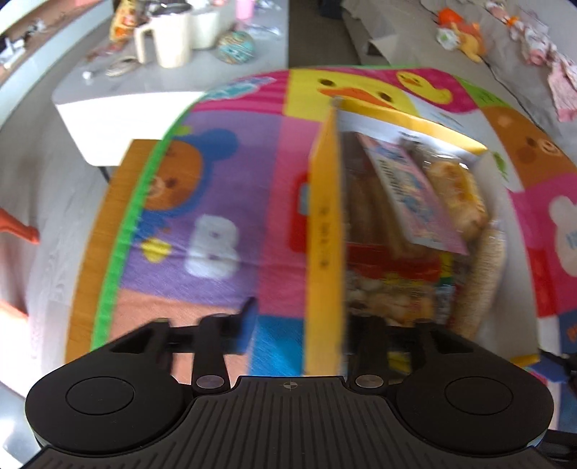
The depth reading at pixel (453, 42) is 732 mm.
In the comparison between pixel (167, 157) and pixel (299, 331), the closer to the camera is pixel (299, 331).
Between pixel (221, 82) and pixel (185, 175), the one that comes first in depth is pixel (185, 175).
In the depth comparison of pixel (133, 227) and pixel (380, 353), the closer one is pixel (380, 353).
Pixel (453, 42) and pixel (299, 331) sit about 1232 mm from each other.
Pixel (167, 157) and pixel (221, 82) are 330 mm apart.
